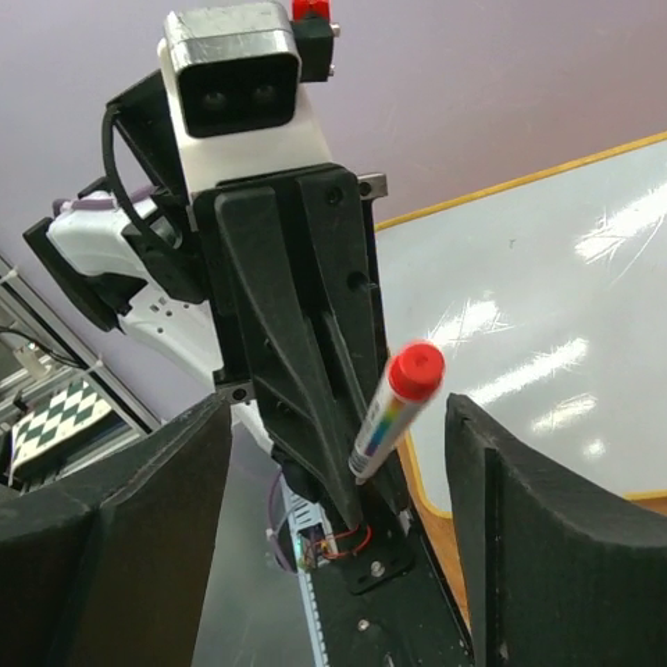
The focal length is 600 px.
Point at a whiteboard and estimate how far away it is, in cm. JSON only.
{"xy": [619, 291], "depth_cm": 47.3}
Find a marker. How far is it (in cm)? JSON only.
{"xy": [413, 374], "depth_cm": 10.5}
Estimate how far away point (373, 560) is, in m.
0.577
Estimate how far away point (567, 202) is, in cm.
48.2
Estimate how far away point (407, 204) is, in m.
0.818
